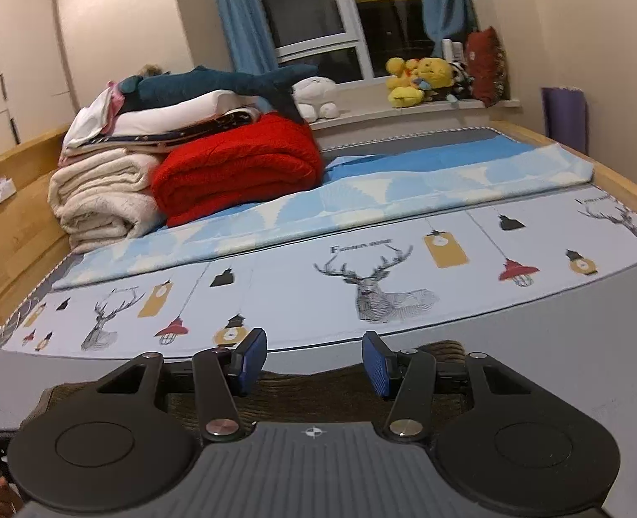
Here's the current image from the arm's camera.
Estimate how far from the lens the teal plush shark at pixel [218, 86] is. 97.2 centimetres or so.
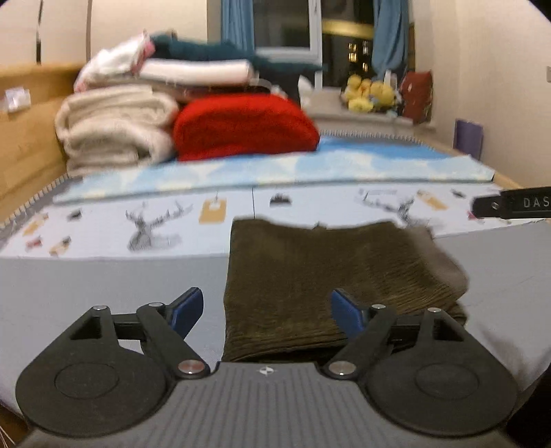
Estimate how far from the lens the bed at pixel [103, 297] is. 36.6 centimetres or so.
